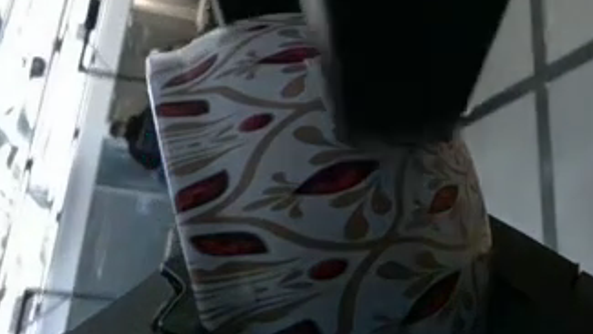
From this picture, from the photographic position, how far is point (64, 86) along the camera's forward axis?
3.954 metres

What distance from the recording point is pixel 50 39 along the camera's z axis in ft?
12.734

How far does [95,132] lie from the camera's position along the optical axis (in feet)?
13.323

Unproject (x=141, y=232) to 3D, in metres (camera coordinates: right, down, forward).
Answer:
(-1.086, 0.453, 4.203)

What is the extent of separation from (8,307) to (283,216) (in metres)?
4.163

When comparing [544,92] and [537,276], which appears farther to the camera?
[544,92]

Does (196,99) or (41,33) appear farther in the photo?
(41,33)

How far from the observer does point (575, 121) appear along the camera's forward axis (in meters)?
2.096

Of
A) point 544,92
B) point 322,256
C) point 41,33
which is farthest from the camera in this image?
point 41,33

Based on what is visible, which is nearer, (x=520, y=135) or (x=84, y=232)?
(x=520, y=135)

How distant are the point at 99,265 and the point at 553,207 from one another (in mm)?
2999

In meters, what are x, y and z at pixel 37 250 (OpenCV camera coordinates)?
(-1.654, 0.530, 3.840)

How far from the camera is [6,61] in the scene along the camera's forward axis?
11.802 feet

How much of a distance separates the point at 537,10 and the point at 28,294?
3.384m

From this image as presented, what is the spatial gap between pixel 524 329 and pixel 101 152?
13.902 ft

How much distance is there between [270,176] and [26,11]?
4.119 metres

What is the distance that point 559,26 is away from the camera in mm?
2282

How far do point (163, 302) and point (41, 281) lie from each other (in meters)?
4.189

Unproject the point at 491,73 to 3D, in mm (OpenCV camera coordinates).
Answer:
(912, -436, 2715)

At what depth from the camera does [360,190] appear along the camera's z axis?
0.066m

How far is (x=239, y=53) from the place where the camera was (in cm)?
7.7

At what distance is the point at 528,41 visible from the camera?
2464mm

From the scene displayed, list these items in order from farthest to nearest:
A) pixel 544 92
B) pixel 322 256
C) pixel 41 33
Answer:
pixel 41 33
pixel 544 92
pixel 322 256
